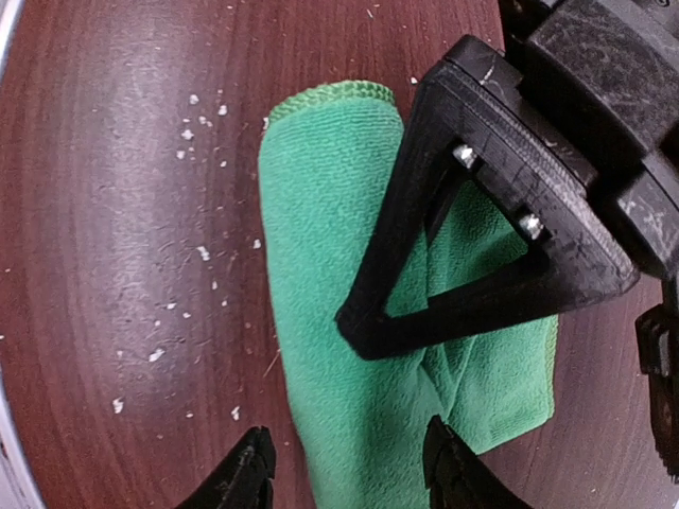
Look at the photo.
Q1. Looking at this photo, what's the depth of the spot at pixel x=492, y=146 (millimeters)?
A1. I'd say 65 mm.

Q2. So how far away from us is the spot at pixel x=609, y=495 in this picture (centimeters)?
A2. Its depth is about 21.3 cm.

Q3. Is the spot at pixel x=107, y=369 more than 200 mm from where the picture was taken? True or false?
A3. false

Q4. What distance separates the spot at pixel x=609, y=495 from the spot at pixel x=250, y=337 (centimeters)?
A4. It's about 34.6 cm.

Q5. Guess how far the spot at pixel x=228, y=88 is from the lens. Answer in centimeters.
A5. The spot at pixel x=228, y=88 sits about 13.0 cm away.

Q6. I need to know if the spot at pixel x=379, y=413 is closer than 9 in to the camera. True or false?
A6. true

